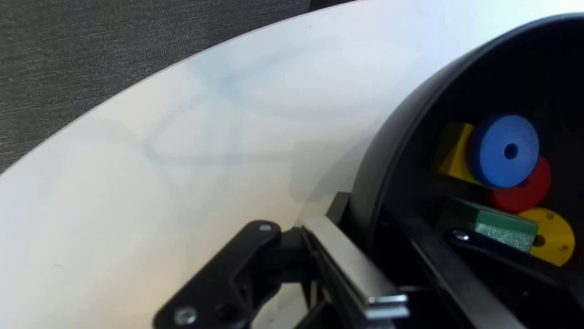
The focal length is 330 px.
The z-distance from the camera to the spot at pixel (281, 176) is 196 millimetres.
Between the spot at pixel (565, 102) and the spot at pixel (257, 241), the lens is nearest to the spot at pixel (257, 241).
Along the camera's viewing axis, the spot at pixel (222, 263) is 97 millimetres out.
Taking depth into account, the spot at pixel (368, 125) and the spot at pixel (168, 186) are 121 millimetres apart.
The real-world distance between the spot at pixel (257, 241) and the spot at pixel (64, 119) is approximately 1016 millimetres.
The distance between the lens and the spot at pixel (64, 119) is 909 millimetres.
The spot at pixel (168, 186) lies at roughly 191 millimetres from the camera.
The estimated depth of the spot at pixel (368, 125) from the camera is 199 millimetres.
